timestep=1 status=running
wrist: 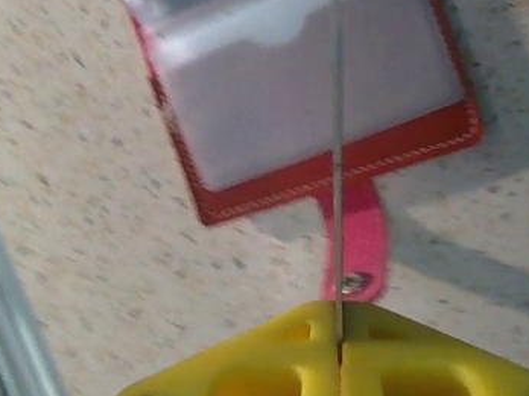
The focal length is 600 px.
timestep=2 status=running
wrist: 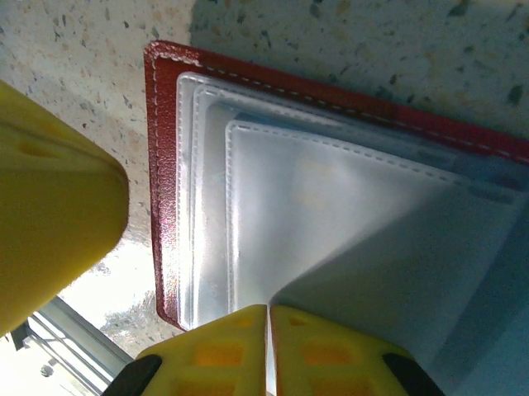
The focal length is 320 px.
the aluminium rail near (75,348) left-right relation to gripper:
left
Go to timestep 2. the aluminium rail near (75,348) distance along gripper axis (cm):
8
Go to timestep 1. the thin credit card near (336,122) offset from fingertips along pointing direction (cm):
10
